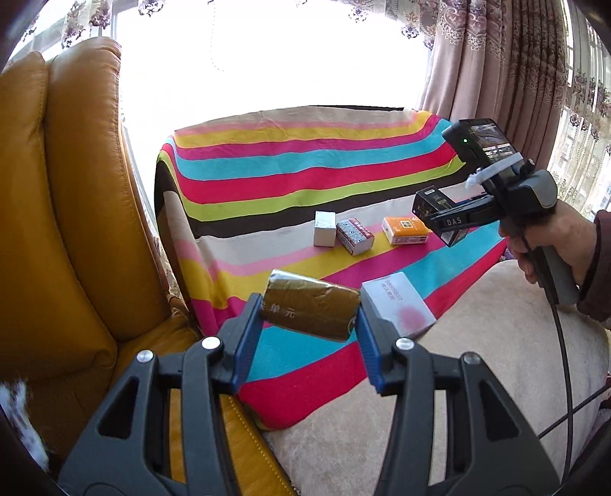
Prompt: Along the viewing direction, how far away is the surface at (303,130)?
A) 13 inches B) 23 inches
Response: B)

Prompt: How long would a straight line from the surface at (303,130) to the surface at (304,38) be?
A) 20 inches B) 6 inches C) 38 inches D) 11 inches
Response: D)

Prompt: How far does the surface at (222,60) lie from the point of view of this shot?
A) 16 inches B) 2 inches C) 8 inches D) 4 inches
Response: A)

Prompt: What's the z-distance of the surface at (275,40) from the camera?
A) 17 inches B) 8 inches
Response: A)

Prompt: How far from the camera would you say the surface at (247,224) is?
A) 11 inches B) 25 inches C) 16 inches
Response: C)

